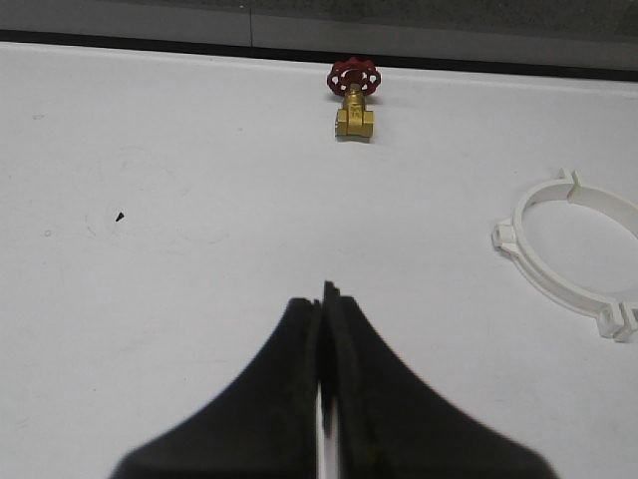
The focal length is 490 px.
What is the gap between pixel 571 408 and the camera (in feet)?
1.036

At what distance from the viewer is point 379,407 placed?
71mm

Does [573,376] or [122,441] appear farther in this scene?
[573,376]

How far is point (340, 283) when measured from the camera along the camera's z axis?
0.363m

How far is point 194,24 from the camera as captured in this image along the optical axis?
0.514m

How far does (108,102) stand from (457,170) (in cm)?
33.6

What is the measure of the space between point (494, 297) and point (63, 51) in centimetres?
48.7

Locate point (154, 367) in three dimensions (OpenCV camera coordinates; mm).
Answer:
(-106, 96, 314)

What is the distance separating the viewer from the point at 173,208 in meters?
0.397

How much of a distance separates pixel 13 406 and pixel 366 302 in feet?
0.755

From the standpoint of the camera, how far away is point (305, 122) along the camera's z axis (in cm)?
47.6

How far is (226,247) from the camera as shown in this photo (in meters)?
0.375

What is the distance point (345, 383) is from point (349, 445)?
0.015 meters

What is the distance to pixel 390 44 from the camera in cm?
53.3

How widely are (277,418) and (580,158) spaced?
482 mm

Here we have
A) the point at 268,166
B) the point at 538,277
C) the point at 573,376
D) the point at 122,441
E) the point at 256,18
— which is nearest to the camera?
the point at 122,441

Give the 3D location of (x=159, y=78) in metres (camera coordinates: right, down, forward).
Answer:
(-0.164, -0.142, 0.501)

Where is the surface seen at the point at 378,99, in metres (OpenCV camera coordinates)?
(0.060, -0.122, 0.506)

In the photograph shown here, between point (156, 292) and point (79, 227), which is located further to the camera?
point (79, 227)

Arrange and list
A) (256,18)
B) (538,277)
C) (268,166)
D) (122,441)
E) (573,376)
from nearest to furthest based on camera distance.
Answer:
(122,441), (573,376), (538,277), (268,166), (256,18)

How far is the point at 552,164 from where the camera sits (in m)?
0.462

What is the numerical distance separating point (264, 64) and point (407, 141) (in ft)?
0.594

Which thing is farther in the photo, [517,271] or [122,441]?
[517,271]
